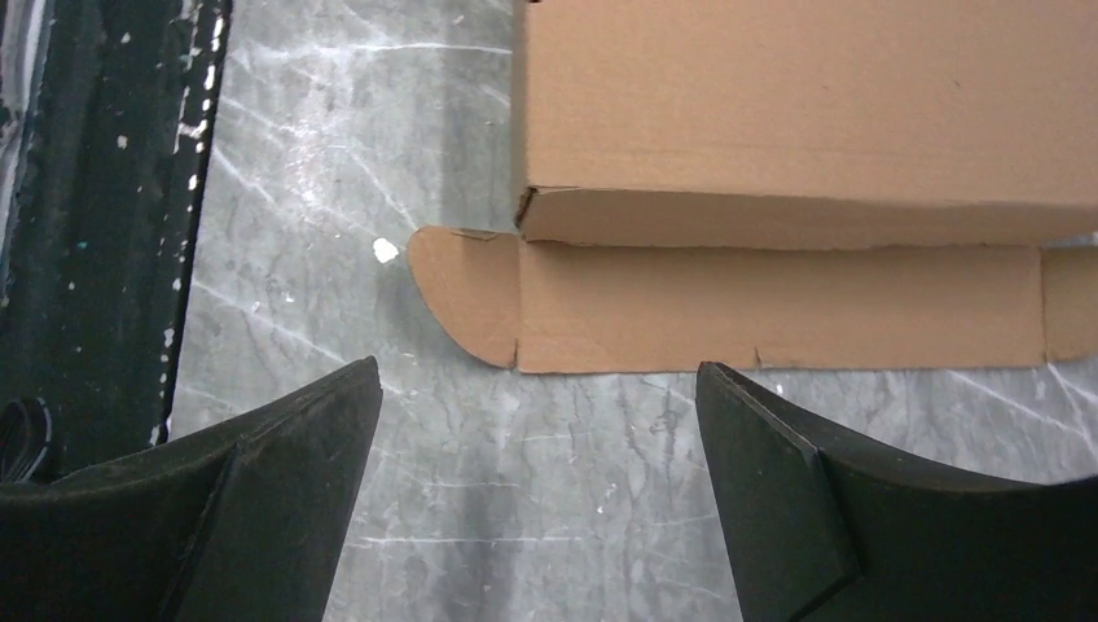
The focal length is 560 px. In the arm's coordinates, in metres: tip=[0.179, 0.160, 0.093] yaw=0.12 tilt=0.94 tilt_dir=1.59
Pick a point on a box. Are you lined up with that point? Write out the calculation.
Box: pixel (802, 174)
Where the gripper would land, going straight down: (516, 365)
Error right in the image ≈ 0.092 m
Error up in the image ≈ 0.067 m
Image right, in the arm's axes = (cos(yaw), sin(yaw)) = (cos(0.12), sin(0.12)) = (0.993, 0.120)
Image up, in the arm's axes = (-sin(yaw), cos(yaw)) = (-0.120, 0.993)
Move = error right · image right + error up · image up = 0.092 · (0.993, 0.120) + 0.067 · (-0.120, 0.993) = (0.083, 0.078) m
Target = tip + move = (0.179, 0.160) + (0.083, 0.078) = (0.262, 0.238) m
Length of the move = √(0.083² + 0.078²) = 0.114 m
Lined up (within 0.02 m)? 0.114 ≥ 0.02, so no
